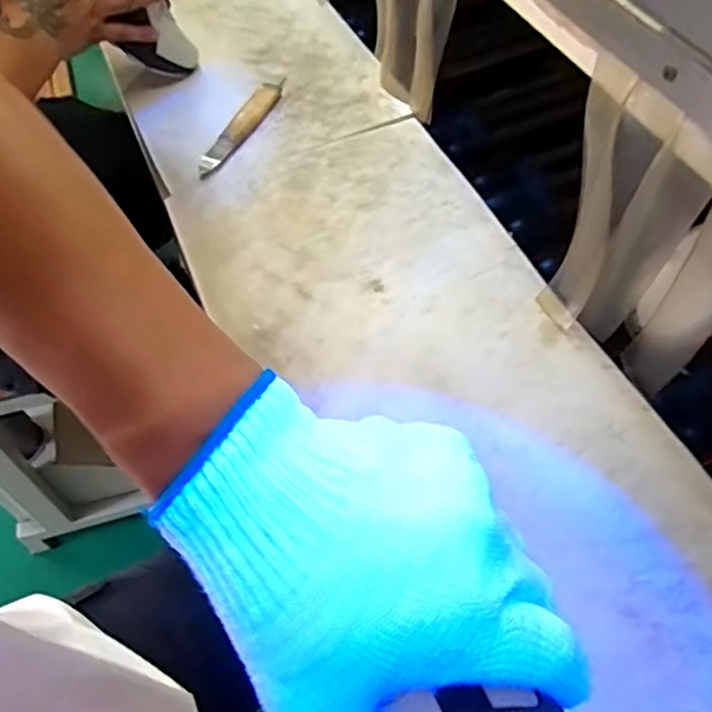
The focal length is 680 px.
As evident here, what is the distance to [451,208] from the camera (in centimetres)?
68.6

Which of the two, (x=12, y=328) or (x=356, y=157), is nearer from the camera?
(x=12, y=328)

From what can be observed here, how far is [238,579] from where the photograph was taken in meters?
0.222

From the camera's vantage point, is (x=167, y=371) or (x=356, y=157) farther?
(x=356, y=157)

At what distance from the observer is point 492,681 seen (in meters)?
0.215

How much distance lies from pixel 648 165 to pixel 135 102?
0.649 metres

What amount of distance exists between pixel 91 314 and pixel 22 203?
0.142 ft

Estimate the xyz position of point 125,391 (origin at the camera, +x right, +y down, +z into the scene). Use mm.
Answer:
(-79, 12, 228)

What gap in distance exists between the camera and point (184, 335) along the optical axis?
24.1 centimetres

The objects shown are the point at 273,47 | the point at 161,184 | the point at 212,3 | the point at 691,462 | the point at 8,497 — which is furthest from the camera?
the point at 8,497

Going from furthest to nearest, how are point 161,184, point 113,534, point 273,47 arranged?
point 113,534 → point 273,47 → point 161,184

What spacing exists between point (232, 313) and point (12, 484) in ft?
2.320

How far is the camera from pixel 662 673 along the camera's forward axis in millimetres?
434

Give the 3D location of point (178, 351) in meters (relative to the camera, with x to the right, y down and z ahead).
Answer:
(-0.063, -0.002, 0.239)

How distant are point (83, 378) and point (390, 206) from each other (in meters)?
0.511

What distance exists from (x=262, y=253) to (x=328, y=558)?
482 mm

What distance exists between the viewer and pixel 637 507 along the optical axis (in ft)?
1.627

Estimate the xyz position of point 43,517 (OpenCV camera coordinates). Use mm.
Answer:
(-559, 288, 1195)

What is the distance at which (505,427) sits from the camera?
1.773ft

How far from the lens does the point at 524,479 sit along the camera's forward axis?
51.1 cm

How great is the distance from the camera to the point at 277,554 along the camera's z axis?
219mm

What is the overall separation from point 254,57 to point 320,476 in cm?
76.0

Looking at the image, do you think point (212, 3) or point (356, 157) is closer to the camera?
point (356, 157)
